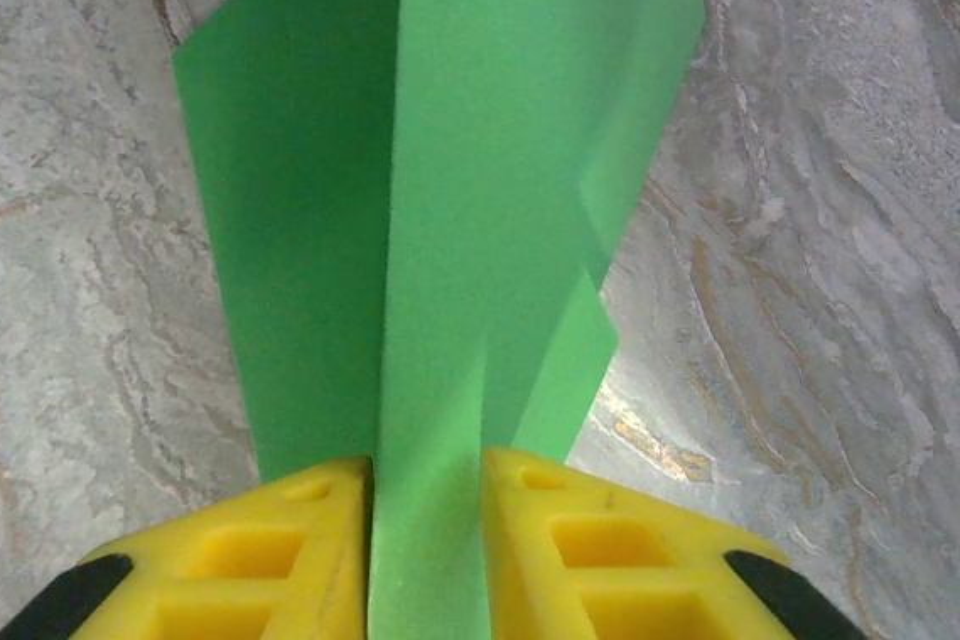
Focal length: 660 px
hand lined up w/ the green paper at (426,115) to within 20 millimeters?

no

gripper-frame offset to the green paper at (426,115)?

1 millimeter to the left, then 49 millimeters up, then 15 millimeters forward

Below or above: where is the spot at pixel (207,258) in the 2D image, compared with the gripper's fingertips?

above

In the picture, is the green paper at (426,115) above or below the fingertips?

above

